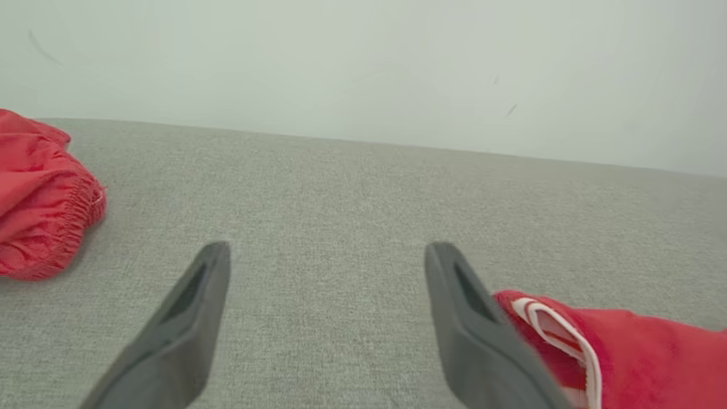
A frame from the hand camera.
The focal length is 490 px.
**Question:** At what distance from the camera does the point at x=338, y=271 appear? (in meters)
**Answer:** About 0.278m.

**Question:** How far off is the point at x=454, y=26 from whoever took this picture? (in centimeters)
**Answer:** About 57.9cm.

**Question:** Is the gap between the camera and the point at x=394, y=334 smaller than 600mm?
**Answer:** Yes.

